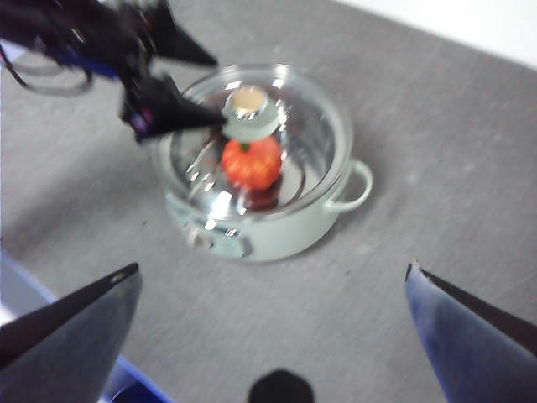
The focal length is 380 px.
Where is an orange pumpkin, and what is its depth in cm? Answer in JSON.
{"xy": [252, 164], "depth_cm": 47.5}
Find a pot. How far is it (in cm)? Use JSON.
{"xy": [226, 220], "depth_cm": 39.9}
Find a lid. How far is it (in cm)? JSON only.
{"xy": [310, 128], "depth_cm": 52.6}
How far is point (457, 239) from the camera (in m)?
0.524
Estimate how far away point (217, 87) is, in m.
0.514
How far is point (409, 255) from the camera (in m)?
0.516
